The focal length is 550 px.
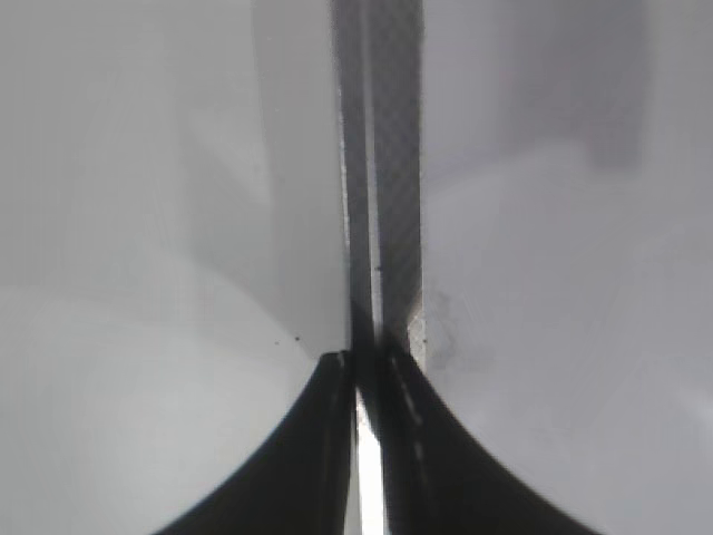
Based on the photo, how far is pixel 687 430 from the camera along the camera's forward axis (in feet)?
0.426

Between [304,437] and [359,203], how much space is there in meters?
0.049

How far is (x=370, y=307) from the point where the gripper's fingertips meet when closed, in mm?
23

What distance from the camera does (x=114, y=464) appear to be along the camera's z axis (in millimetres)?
130

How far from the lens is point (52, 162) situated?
110 millimetres

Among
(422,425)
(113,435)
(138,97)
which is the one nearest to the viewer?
(422,425)

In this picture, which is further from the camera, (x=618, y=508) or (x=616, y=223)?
(x=618, y=508)

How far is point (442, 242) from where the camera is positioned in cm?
11.6

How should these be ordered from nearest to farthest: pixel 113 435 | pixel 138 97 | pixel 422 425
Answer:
pixel 422 425 < pixel 138 97 < pixel 113 435

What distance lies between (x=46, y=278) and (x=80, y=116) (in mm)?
35

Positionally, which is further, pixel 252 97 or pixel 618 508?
pixel 618 508

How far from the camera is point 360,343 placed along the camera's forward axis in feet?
0.395

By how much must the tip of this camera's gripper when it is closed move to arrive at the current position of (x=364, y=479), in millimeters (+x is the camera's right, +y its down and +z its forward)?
(-1, 19, 11)

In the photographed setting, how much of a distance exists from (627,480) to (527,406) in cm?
3.3

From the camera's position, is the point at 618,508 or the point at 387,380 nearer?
the point at 387,380

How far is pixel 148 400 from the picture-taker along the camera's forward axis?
126 millimetres

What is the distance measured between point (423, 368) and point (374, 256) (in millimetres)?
29

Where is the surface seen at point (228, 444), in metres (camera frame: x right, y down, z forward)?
(-0.030, 0.046, 0.129)

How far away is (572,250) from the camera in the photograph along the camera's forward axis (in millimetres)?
117

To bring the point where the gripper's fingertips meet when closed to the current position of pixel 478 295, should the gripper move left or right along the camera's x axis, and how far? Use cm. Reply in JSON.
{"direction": "right", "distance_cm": 2.4}

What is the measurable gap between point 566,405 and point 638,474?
27mm

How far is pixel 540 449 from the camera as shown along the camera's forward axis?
131 millimetres

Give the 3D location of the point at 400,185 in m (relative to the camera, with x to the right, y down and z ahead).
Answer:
(0.009, -0.013, 0.111)

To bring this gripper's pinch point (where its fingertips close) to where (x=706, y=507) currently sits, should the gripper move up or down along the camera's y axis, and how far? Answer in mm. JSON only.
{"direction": "down", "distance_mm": 29}

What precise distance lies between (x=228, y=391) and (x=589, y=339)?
82 millimetres

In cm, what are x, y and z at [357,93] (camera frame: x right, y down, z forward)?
(0.0, -3.0, 10.7)

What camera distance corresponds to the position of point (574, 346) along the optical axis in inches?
4.86
